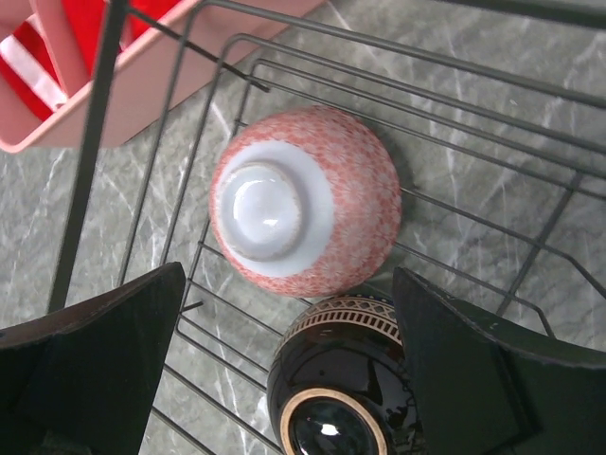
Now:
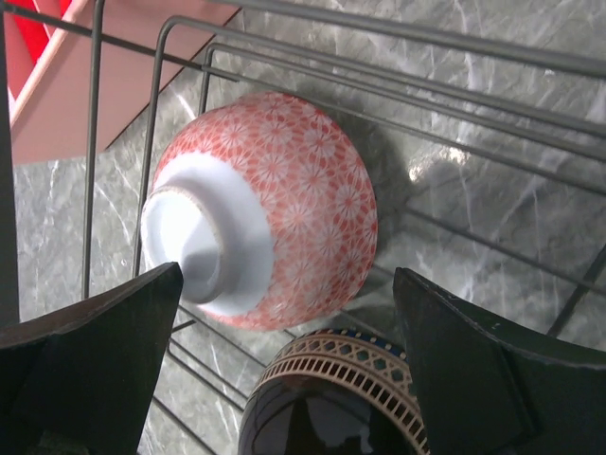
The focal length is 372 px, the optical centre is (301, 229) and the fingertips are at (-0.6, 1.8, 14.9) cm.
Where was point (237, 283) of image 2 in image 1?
[303, 242]
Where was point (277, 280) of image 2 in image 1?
[334, 240]
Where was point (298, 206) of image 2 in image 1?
[354, 182]
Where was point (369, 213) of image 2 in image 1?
[396, 198]
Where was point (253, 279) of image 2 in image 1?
[315, 239]
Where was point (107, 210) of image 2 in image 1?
[115, 201]
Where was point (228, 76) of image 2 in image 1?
[266, 85]
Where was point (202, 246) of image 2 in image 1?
[280, 208]
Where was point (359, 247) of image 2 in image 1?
[389, 223]
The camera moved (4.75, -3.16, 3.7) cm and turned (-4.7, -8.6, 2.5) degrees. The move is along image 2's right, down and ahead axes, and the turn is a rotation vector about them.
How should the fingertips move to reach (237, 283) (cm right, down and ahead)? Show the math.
Same point in image 1: (303, 242)
Lens distortion: small
Corrected for the turn = (303, 242) rotated by (4.7, 8.6, -2.5) degrees = (359, 210)
Parallax in x = 359 - 237 = 122 px
Pixels from centre = 359 - 301 = 58 px
Depth = (focal length × move right - pixels from centre × move ahead) / parallax = (372 × 4.75 - 58 × 3.7) / 122 = (1767 - 214.6) / 122 = 1552.4 / 122 = 12.7 cm
Right of the camera = (x - centre x) × depth / focal length = (237 - 301) × 12.7 / 372 = -2.2 cm
Down from the camera = (y - centre y) × depth / focal length = (283 - 229) × 12.7 / 372 = 1.8 cm
From the fingertips = (right, down, depth) - fingertips = (-2.2, 1.8, 12.7) - (-0.6, 1.8, 14.9) = (-1.6, 0.0, -2.2) cm
Between the fingers? maybe
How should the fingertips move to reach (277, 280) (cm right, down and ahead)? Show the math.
Same point in image 1: (334, 240)
Lens distortion: small
Corrected for the turn = (334, 240) rotated by (4.7, 8.6, -2.5) degrees = (391, 207)
Parallax in x = 391 - 277 = 114 px
Pixels from centre = 391 - 301 = 90 px
Depth = (focal length × move right - pixels from centre × move ahead) / parallax = (372 × 4.75 - 90 × 3.7) / 114 = (1767 - 333) / 114 = 1434 / 114 = 12.6 cm
Right of the camera = (x - centre x) × depth / focal length = (277 - 301) × 12.6 / 372 = -0.8 cm
Down from the camera = (y - centre y) × depth / focal length = (280 - 229) × 12.6 / 372 = 1.7 cm
From the fingertips = (right, down, depth) - fingertips = (-0.8, 1.7, 12.6) - (-0.6, 1.8, 14.9) = (-0.2, -0.1, -2.3) cm
Between the fingers? no
